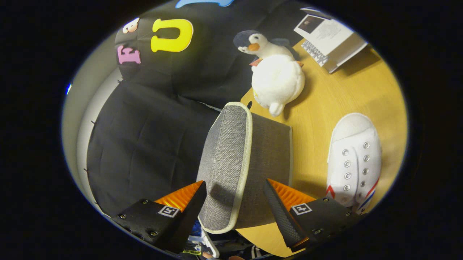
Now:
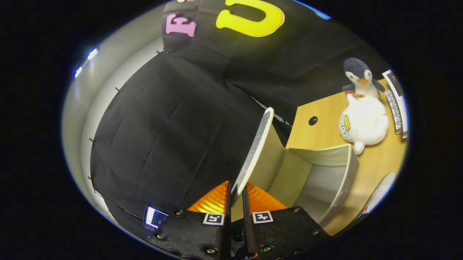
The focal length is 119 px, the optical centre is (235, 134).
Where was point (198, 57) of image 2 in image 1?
[150, 80]
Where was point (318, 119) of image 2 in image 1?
[252, 102]
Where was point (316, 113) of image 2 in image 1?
[253, 99]
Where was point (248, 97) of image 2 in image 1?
[199, 104]
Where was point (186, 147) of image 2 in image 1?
[157, 161]
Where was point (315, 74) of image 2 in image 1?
[240, 64]
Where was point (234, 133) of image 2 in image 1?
[195, 139]
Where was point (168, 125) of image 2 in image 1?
[138, 145]
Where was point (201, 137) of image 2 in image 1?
[167, 149]
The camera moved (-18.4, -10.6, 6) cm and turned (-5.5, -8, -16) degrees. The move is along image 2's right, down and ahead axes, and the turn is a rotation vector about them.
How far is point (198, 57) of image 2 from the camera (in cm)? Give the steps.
Match in image 1: (150, 80)
Lens distortion: too large to triangulate
Estimated depth ≈ 74.0 cm
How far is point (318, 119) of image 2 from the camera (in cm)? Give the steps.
Match in image 1: (252, 102)
Lens distortion: too large to triangulate
Estimated depth ≈ 47.9 cm
